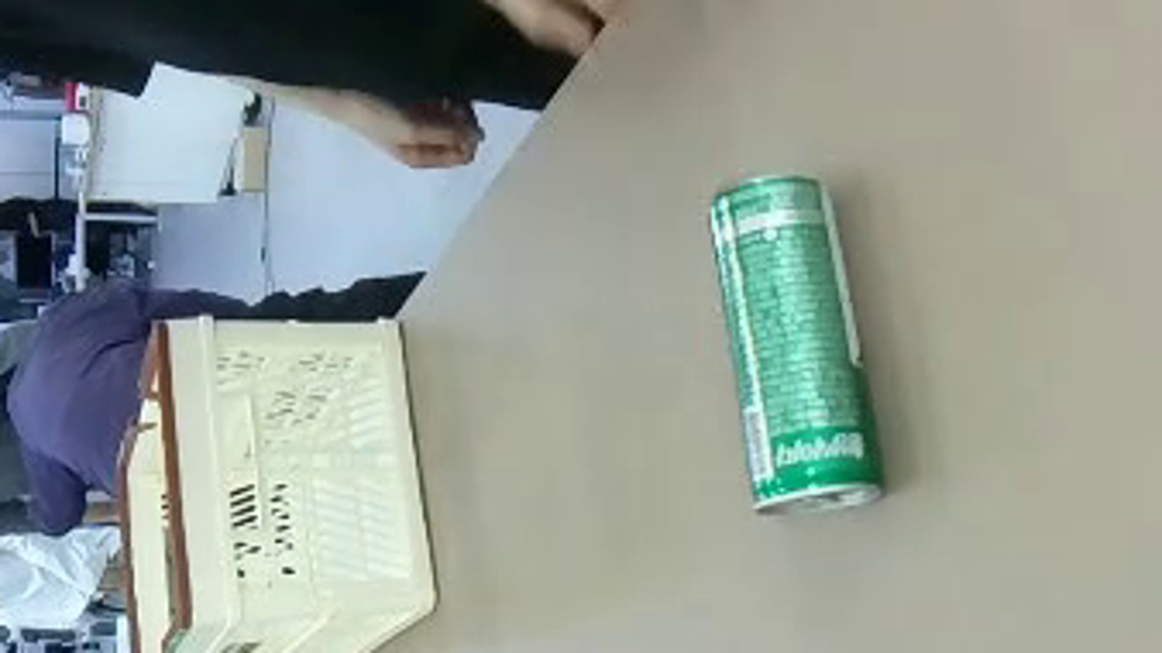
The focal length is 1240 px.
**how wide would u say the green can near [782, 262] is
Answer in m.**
0.049

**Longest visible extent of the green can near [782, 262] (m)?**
0.132

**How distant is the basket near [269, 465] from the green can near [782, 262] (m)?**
0.567

